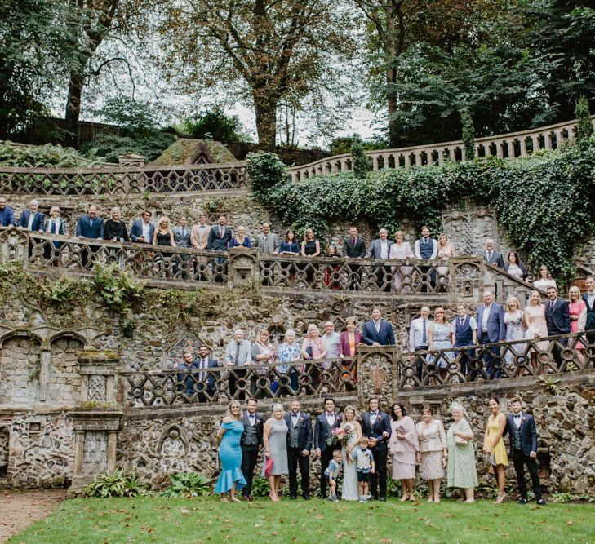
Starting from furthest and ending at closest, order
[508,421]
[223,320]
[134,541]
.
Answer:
[223,320] → [508,421] → [134,541]

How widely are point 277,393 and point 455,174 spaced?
1088 centimetres

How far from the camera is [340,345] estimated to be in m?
16.3

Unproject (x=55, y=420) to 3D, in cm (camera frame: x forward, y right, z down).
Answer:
(1681, -479, 293)

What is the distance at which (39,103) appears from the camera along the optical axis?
30359 millimetres

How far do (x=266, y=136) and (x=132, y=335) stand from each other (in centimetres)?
1415

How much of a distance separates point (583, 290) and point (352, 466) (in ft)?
35.4

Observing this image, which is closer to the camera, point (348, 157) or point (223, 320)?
point (223, 320)

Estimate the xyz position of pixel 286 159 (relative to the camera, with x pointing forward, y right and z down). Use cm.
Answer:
(3325, -41, -440)

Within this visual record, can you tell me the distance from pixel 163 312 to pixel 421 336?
18.7 ft

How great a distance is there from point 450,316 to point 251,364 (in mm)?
5353

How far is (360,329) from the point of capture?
19.0 m

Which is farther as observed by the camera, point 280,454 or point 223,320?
point 223,320

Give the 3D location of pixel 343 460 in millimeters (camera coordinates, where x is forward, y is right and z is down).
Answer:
(13953, 749, 3089)

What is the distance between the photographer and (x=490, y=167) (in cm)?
2405

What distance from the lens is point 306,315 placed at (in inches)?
759

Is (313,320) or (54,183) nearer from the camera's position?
(313,320)

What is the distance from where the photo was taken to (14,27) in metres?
28.1

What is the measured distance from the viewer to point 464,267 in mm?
19375

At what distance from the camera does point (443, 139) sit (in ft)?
97.3

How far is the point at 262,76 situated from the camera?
3034cm

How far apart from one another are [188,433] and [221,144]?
15206 millimetres

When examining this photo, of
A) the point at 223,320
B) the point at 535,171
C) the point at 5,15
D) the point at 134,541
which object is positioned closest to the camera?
the point at 134,541
